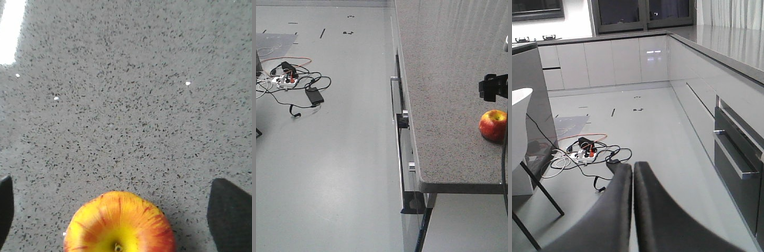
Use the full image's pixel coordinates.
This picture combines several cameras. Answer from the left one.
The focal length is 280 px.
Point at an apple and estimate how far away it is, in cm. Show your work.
Position in the image: (119, 234)
Opposite edges: (66, 231), (172, 231)
Size in the image = 172 − 66 = 106 px
True size ≈ 6.6 cm
Distance = focal length × true size / size in the image = 280 × 6.6 / 106 = 17.4 cm
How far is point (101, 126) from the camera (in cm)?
26.3
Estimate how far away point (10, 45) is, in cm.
30.4
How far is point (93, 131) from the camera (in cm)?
26.0
